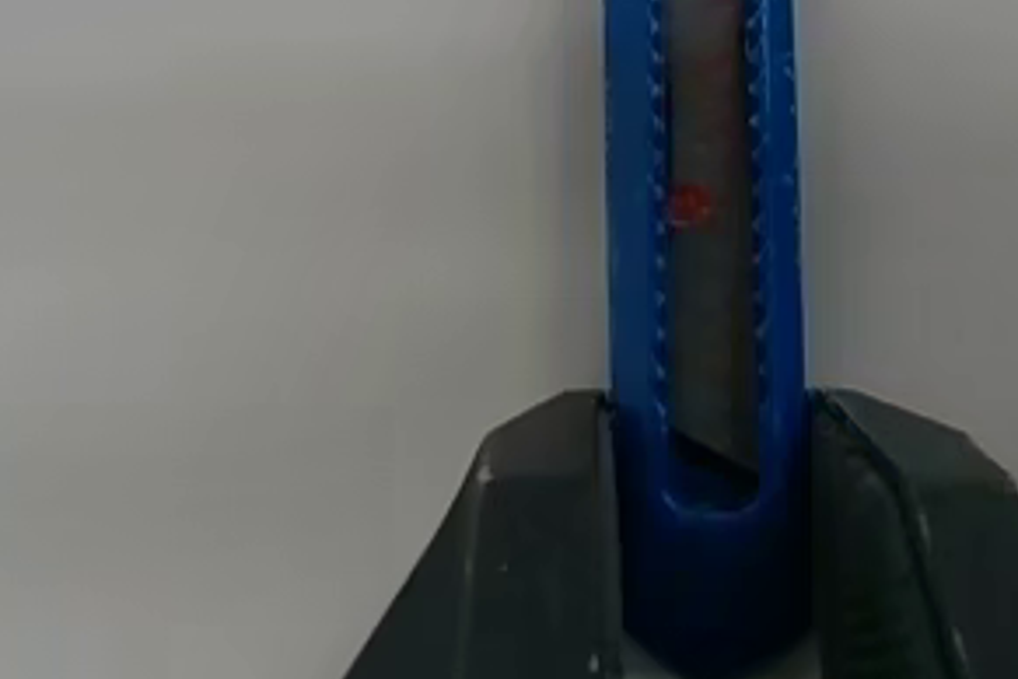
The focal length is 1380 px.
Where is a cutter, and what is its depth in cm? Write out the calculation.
Pixel: (704, 138)
Edges: (607, 99), (796, 95)
Span in pixels = sqrt((796 - 607)^2 + (99 - 95)^2) = 189 px
Real span ≈ 1.4 cm
Depth = focal length * real span / span in pixels = 1380 * 1.4 / 189 = 10.2 cm
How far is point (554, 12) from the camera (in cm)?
11.3
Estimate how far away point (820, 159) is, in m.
0.106
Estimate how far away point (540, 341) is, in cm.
10.4
